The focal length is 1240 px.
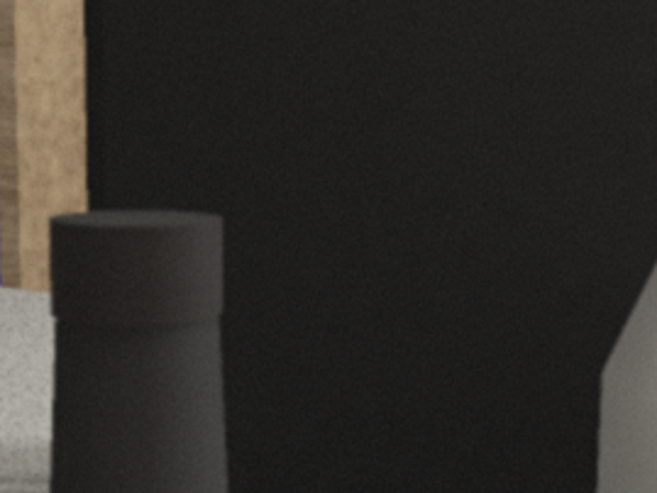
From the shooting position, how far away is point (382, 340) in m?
0.414

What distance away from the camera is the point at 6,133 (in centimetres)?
233.0

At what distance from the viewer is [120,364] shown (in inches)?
8.47

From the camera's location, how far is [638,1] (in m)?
0.391

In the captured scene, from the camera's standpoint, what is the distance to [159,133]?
416mm
